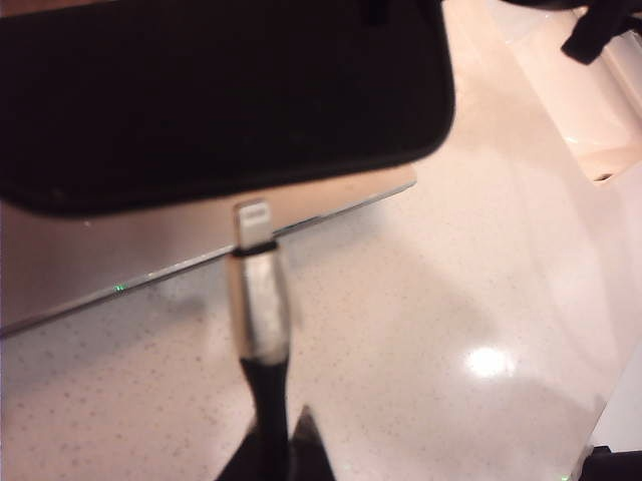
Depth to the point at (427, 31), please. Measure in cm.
8.4
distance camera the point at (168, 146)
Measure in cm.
6.1
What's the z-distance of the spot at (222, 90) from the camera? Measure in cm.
6.5
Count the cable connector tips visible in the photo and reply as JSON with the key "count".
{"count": 1}
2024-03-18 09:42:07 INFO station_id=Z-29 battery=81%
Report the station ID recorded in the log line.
Z-29
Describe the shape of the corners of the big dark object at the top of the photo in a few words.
smoothly rounded
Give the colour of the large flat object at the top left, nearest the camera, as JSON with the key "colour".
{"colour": "black"}
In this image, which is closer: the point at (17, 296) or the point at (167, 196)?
point at (167, 196)
